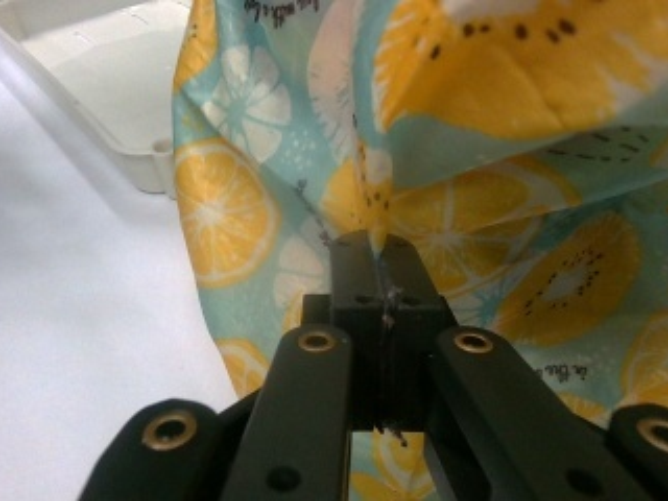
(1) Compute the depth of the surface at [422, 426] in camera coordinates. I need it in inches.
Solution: It's roughly 3.3 inches from the lens.
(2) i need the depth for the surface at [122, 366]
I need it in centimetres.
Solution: Depth: 21.7 centimetres.
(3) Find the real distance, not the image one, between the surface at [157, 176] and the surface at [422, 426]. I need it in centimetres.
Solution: About 24.6 centimetres.
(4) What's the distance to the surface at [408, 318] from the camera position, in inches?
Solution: That's 3.1 inches.
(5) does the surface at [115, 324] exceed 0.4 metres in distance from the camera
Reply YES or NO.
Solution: NO
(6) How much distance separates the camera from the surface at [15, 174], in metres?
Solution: Looks like 0.311 metres.
